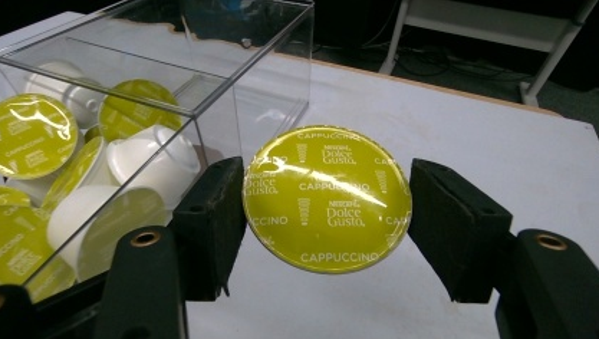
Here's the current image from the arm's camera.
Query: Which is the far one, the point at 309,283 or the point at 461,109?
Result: the point at 461,109
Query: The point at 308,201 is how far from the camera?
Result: 9.0cm
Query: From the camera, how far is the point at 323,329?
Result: 19.6cm
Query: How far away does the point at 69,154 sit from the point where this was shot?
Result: 18.7cm
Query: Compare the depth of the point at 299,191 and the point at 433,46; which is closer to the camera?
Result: the point at 299,191
